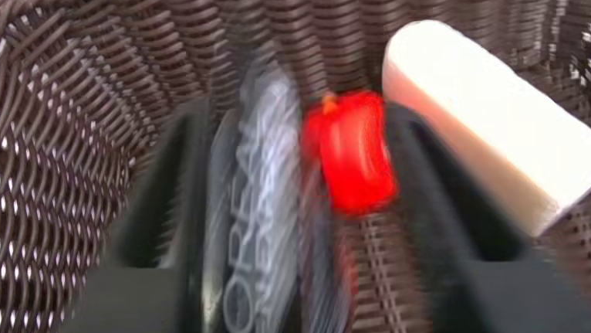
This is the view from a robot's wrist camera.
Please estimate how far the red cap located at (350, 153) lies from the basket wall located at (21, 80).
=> Around 13.3 cm.
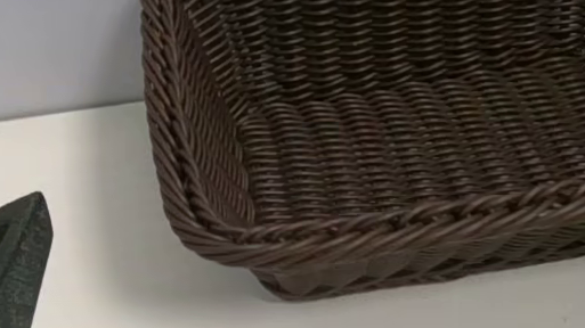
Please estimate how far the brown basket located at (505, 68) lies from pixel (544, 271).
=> Around 13.8 cm.
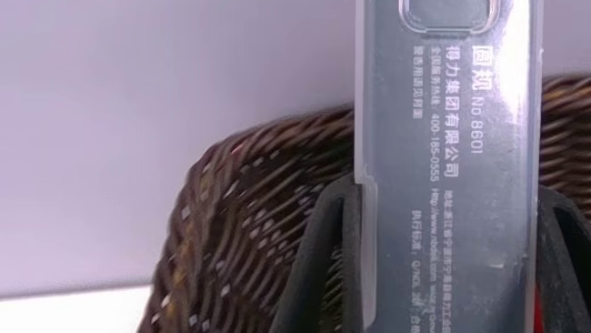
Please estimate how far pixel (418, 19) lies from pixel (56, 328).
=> Around 29.2 cm.
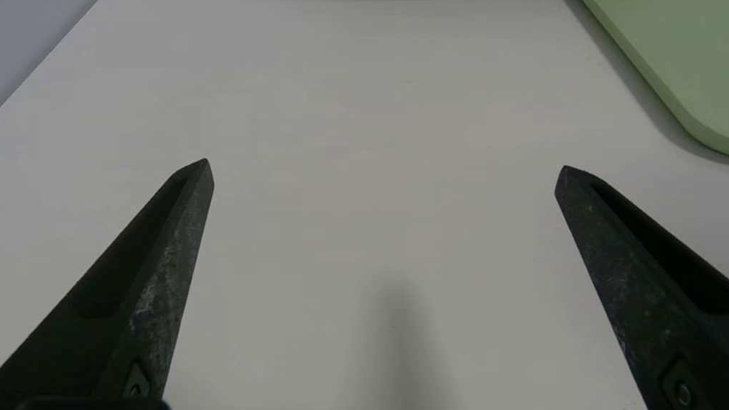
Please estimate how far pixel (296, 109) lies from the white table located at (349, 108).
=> Around 3.4 cm.
